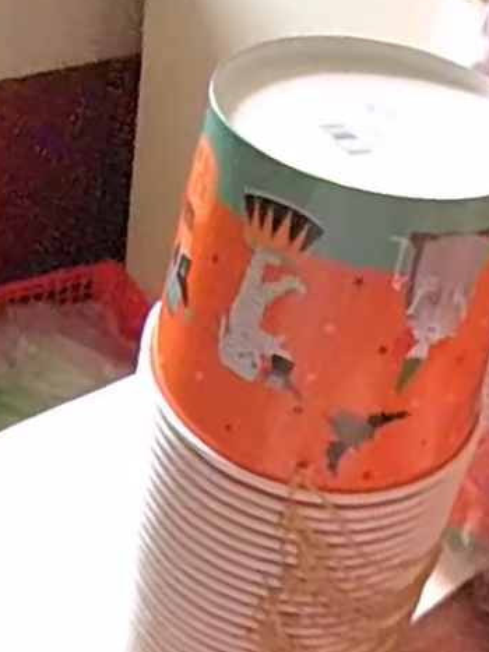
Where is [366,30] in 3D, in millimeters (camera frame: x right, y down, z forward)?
(119, -289, 937)

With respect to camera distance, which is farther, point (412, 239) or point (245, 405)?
point (245, 405)

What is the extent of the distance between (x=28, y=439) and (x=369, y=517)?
1.168 ft

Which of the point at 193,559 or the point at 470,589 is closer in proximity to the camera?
the point at 193,559

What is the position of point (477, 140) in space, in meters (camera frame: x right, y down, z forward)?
(0.091, -0.073, 0.380)

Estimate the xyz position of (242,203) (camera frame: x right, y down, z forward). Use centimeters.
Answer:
(-0.1, -4.6, 35.8)

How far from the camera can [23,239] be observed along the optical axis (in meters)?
1.290

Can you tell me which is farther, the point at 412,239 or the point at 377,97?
the point at 377,97

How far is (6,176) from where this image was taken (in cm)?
124.7

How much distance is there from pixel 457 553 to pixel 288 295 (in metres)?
0.360

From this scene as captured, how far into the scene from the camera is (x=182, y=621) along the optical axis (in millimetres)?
482

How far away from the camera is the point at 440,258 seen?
34.9cm

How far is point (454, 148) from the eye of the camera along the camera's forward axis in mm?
376

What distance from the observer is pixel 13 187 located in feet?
4.127

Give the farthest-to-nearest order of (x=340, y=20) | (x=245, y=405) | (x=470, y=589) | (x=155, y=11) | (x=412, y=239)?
(x=155, y=11)
(x=340, y=20)
(x=470, y=589)
(x=245, y=405)
(x=412, y=239)

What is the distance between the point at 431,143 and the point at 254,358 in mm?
109

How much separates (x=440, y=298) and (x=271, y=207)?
7.1 centimetres

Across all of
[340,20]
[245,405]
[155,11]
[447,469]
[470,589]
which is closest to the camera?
[245,405]

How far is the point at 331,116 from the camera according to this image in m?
0.394

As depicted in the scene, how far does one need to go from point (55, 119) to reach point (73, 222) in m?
0.146

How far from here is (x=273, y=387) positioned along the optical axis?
38.1cm

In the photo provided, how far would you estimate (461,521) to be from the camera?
0.640 m
